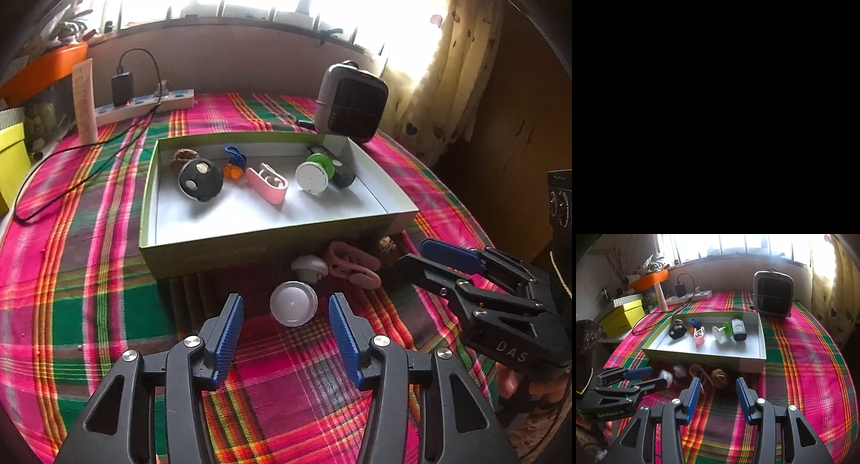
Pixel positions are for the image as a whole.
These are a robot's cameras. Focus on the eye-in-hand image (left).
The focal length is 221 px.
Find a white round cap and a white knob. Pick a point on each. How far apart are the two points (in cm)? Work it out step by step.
White round cap: at (294, 304), depth ~ 12.4 cm
White knob: at (309, 268), depth ~ 14.3 cm
Gap across the image ~ 2.2 cm
Depth gap = 14.3 - 12.4 = 1.9 cm
Total distance = sqrt(gap across the image**2 + depth gap**2) = sqrt(2.2**2 + 1.9**2) = 2.9 cm
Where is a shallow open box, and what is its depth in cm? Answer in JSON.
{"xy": [250, 246], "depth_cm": 13.9}
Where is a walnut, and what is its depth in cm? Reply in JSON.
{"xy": [388, 246], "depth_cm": 16.1}
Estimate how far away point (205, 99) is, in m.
0.382
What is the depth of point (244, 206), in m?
0.193
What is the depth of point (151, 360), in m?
0.062
